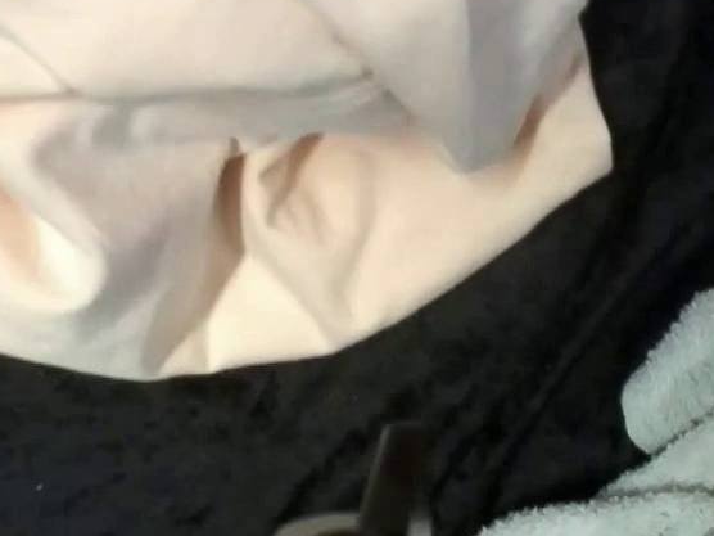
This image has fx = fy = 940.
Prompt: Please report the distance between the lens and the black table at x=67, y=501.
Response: 31.3 cm.

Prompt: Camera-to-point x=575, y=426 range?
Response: 26.3 cm.

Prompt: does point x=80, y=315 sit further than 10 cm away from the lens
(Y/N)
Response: Y.

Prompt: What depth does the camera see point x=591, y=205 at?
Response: 24.7 cm.

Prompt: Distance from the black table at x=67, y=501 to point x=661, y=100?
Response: 22.0 cm.

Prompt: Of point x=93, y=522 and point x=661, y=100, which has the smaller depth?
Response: Point x=661, y=100.

